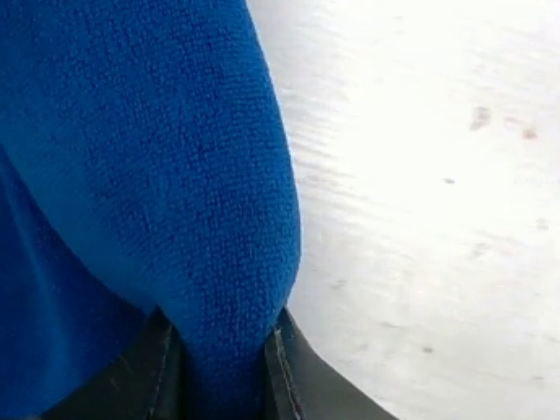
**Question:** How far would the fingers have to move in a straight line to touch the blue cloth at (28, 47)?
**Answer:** About 73 mm from the blue cloth at (28, 47).

